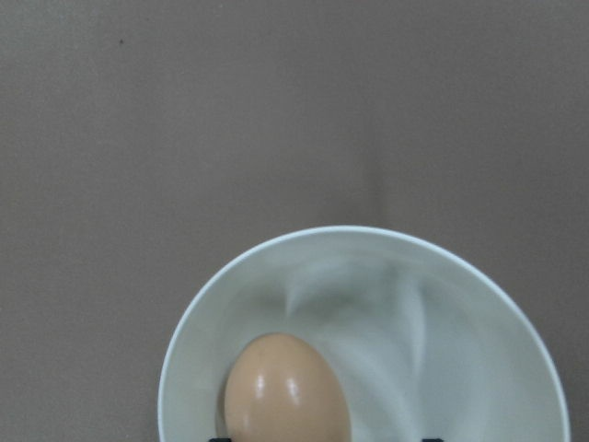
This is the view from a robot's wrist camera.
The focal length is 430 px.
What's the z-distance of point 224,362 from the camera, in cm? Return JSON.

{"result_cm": 16.4}

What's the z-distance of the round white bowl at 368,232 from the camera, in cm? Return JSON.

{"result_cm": 15.5}

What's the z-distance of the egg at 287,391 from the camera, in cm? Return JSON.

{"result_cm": 14.8}

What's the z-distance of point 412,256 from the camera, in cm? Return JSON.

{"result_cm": 15.5}

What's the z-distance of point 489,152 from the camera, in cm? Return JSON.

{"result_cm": 16.9}

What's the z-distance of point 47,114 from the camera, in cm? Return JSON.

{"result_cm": 19.4}

